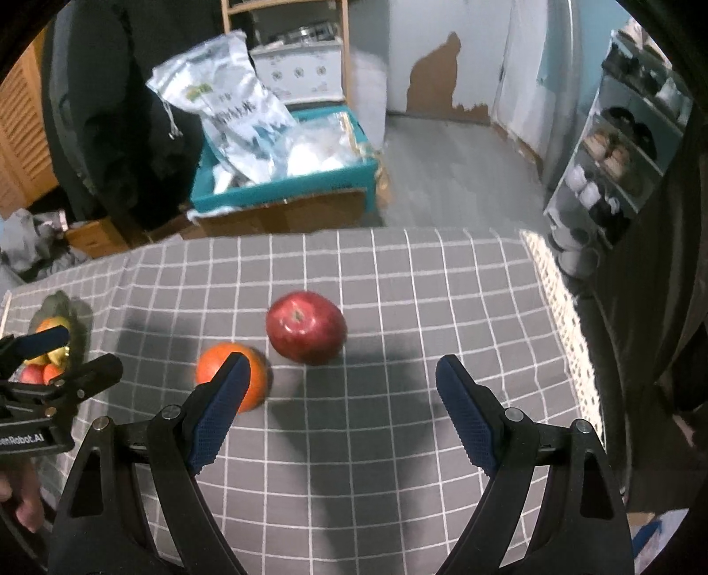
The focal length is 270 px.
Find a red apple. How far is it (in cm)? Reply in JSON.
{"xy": [305, 328], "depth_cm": 22.4}
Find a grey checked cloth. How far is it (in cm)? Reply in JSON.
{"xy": [352, 474], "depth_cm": 20.2}
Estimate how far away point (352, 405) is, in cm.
24.1
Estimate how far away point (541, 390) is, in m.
0.212
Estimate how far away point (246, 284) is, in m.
0.305
